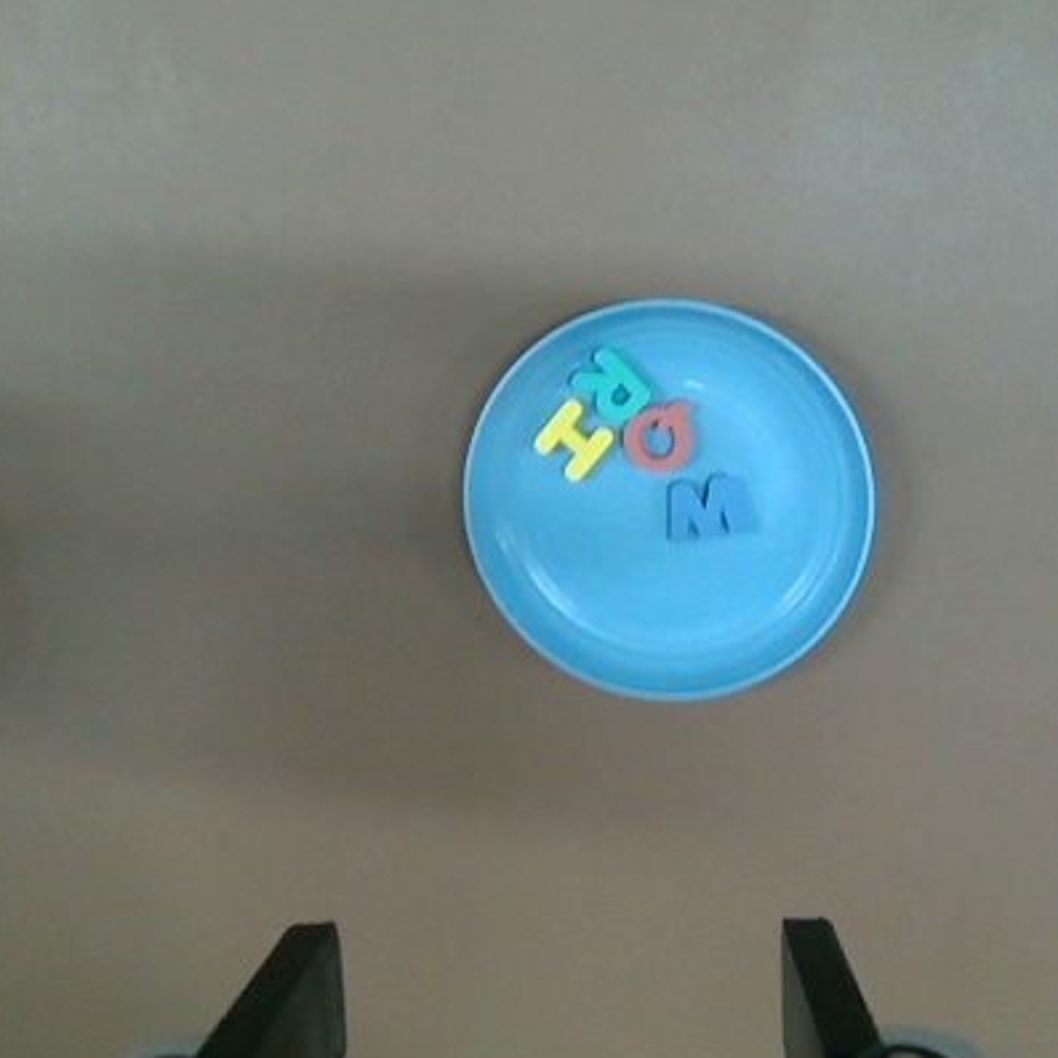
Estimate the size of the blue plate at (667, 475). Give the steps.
Physical size ≈ 19.7 cm
Edges: (465, 501), (872, 501)
Apparent size = 872 − 465 = 407 px
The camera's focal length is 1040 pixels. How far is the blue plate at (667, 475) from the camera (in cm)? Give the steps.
Depth = focal length × physical size ÷ apparent size = 1040 × 19.7 ÷ 407 = 50.3 cm
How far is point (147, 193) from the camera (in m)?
0.51
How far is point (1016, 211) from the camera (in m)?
0.46
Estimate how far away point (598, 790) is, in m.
0.57
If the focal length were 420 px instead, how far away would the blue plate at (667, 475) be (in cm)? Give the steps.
Depth = focal length × physical size ÷ apparent size = 420 × 19.7 ÷ 407 = 20.3 cm
